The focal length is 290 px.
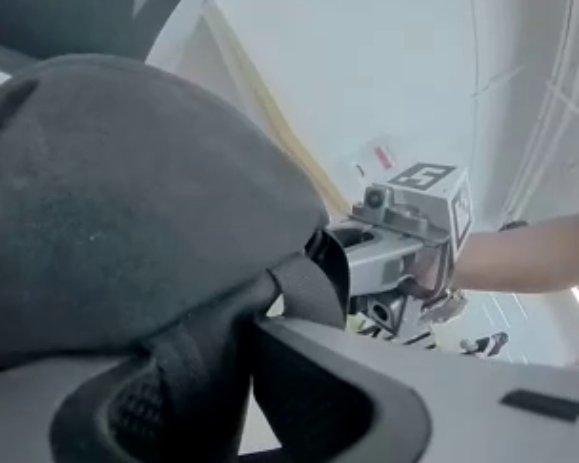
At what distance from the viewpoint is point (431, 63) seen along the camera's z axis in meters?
1.746

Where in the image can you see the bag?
(71, 204)

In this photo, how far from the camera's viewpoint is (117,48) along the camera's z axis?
0.343 m

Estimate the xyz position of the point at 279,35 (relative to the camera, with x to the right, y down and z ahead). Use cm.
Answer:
(-1.5, -97.9, 124.1)

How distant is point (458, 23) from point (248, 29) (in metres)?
1.438

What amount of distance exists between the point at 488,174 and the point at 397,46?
10.008 feet

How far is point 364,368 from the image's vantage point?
8.1 centimetres

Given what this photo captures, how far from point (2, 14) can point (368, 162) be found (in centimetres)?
222.2

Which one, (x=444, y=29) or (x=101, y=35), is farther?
(x=444, y=29)

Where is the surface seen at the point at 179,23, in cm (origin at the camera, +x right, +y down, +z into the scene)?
(-46.3, -92.8, 100.5)

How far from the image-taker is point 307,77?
1.525m

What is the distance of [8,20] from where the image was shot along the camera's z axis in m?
0.179

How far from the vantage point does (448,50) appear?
1.695m

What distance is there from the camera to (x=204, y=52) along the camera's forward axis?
1.090m

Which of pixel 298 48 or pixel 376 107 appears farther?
pixel 376 107

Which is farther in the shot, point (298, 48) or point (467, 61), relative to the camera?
point (467, 61)

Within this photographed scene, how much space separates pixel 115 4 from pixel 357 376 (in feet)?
1.695

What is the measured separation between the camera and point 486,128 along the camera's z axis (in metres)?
2.718
